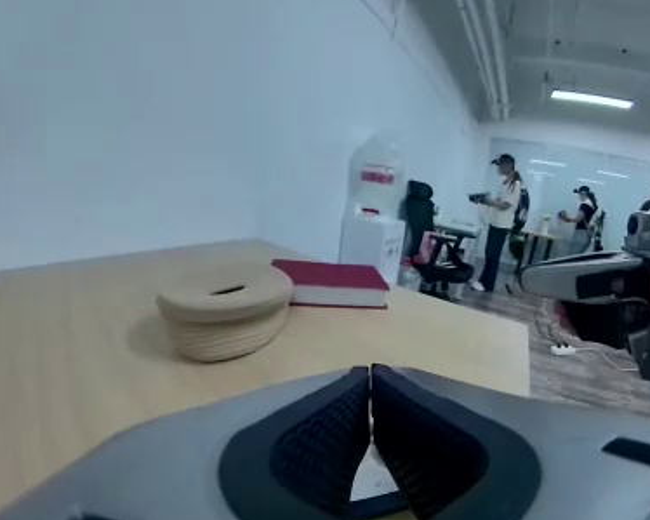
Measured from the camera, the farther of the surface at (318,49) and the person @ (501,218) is the person @ (501,218).
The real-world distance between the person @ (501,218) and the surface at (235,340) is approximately 3.4 m.
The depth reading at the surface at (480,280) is 3.1 m.
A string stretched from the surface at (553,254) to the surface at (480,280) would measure 2.1 m.
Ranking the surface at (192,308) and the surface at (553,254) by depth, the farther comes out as the surface at (553,254).
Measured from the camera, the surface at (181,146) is 0.8 m away.
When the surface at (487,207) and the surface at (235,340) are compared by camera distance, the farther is the surface at (487,207).
